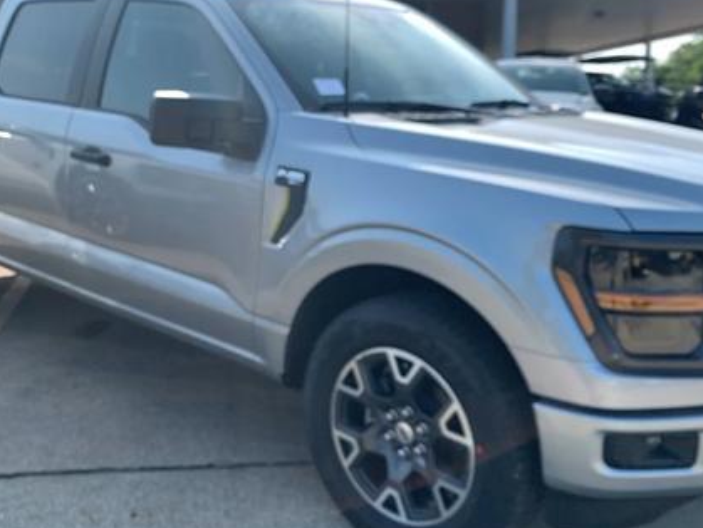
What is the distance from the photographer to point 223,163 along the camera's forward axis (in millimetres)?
3723

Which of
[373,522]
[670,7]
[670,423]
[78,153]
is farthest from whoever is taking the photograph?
[670,7]

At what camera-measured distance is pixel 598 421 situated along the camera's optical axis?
110 inches

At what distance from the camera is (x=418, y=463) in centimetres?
324

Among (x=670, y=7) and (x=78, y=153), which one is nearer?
(x=78, y=153)

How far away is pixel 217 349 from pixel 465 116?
1.30 meters

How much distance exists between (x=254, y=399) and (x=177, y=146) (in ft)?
4.90

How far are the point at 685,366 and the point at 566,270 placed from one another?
42cm

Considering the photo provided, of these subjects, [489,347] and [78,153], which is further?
[78,153]

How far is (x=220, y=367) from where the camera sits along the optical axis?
203 inches

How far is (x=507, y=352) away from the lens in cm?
305

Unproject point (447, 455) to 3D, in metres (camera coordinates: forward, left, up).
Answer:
(3.18, -0.29, -0.59)

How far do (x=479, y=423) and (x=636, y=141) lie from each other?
1.19 metres

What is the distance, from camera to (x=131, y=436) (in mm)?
4246

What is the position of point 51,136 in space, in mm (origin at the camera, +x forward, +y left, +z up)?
(4552, 1364, 579)

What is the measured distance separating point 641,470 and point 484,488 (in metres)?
0.46

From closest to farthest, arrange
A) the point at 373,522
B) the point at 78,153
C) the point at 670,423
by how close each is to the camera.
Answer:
the point at 670,423, the point at 373,522, the point at 78,153

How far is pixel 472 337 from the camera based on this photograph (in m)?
3.06

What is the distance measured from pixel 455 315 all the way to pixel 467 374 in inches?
8.5

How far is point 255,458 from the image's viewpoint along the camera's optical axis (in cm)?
410

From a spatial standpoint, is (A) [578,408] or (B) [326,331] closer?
(A) [578,408]

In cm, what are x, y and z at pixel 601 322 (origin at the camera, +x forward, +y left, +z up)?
(279, -68, -16)

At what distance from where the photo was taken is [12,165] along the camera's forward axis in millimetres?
4816
